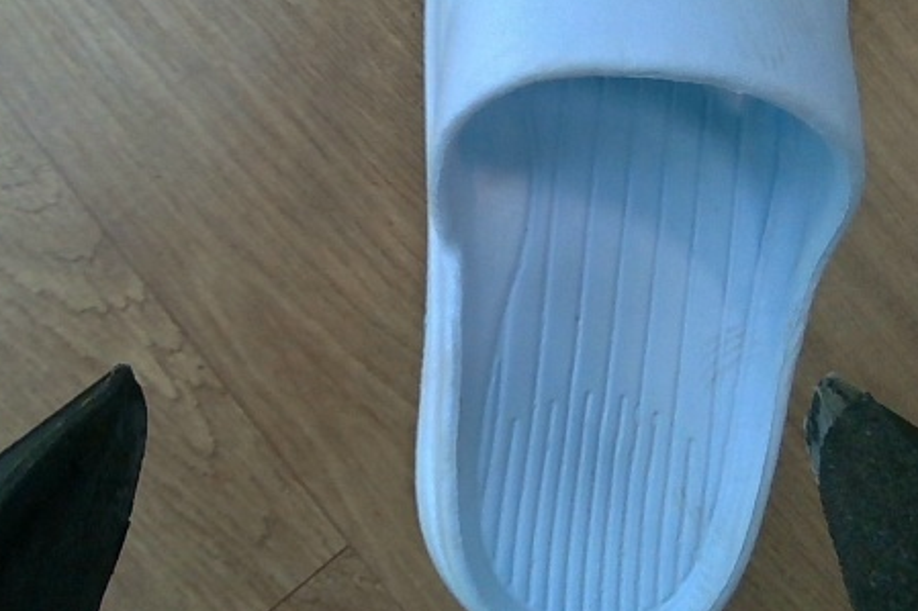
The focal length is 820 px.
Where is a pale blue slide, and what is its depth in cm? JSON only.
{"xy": [647, 131], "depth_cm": 19.8}
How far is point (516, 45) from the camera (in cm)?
15.5
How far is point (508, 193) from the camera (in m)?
0.19
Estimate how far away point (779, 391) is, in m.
0.18
